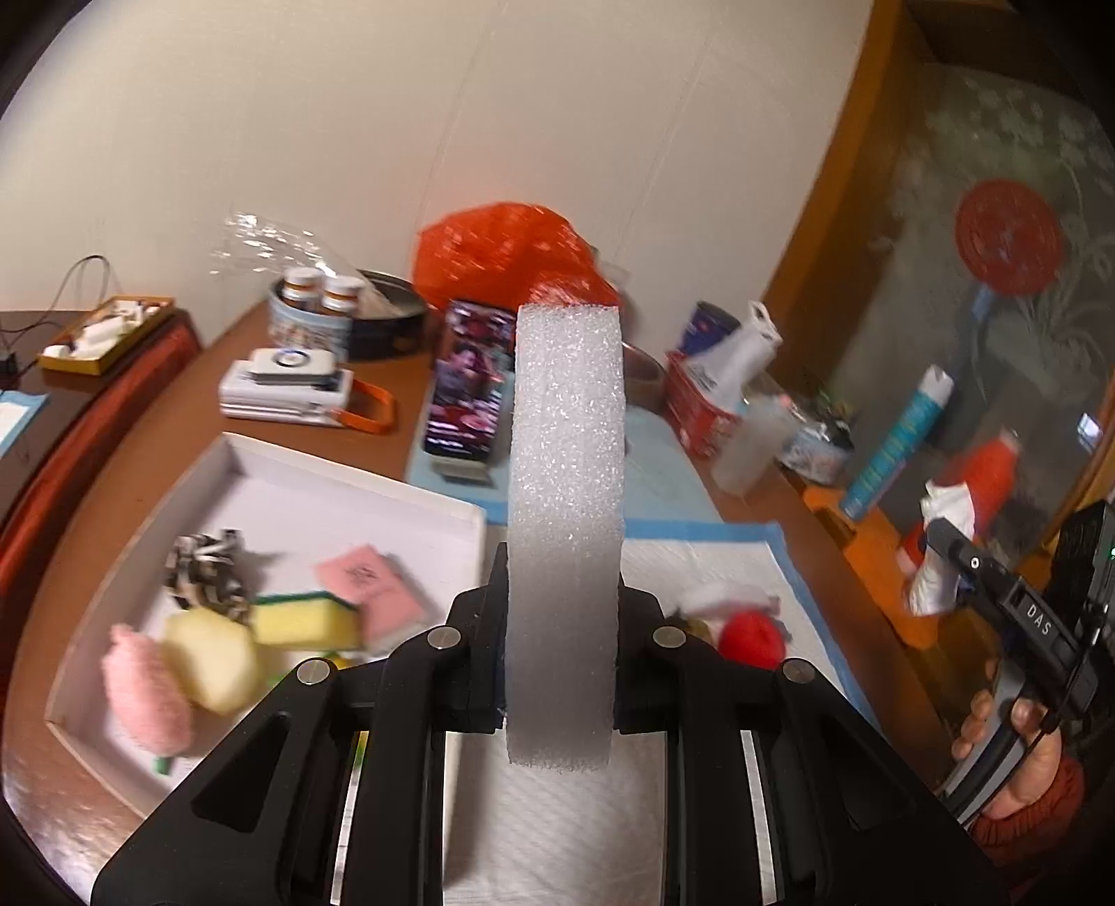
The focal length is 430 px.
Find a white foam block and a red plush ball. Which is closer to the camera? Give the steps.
White foam block: at (566, 429), depth ≈ 7.2 cm
Red plush ball: at (752, 640), depth ≈ 32.5 cm
Comparison: 7.2 < 32.5
Closer to the camera: white foam block
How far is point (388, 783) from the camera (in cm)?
4.2
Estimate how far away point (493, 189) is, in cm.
66.6
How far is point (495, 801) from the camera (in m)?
0.20
